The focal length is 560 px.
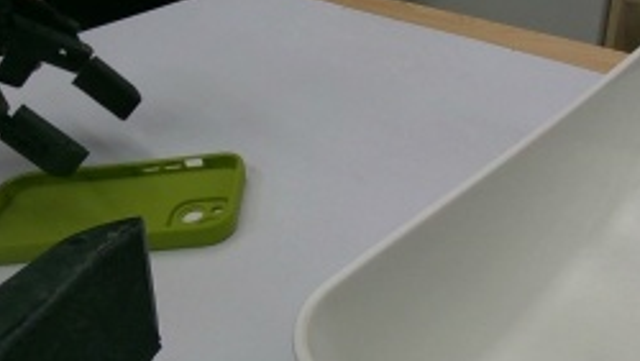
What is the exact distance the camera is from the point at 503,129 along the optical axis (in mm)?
364

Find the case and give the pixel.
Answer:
(111, 206)

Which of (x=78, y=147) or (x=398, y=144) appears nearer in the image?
(x=78, y=147)

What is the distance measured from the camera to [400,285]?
0.511ft

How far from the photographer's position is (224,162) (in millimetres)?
360

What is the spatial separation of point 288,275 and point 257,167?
105mm

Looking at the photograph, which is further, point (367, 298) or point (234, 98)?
point (234, 98)

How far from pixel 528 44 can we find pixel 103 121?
38.2 cm

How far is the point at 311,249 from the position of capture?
0.290 meters

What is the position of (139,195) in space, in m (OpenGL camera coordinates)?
(-0.109, -0.010, -0.350)

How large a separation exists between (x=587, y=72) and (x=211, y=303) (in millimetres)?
331

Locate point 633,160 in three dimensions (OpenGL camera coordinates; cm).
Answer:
(15.8, 1.0, -26.6)

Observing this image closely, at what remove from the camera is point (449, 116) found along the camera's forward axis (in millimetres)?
388

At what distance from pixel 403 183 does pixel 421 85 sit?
0.131 m

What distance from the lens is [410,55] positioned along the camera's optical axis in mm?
484

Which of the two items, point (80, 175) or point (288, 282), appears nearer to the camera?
point (288, 282)

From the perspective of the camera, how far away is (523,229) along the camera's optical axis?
7.89 inches

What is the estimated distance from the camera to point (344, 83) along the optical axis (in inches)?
17.88
